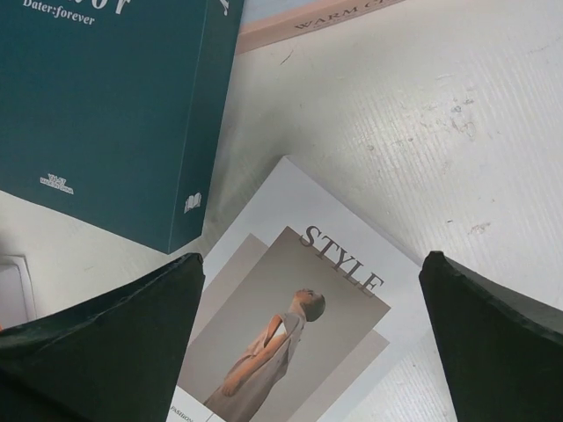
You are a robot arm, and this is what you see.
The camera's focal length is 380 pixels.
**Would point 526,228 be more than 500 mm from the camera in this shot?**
nope

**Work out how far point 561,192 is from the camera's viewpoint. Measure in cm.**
27.5 cm

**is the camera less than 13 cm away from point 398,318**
nope

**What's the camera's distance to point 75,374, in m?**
0.075 m

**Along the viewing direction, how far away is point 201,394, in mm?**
293 mm

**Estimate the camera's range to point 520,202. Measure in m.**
0.280 m

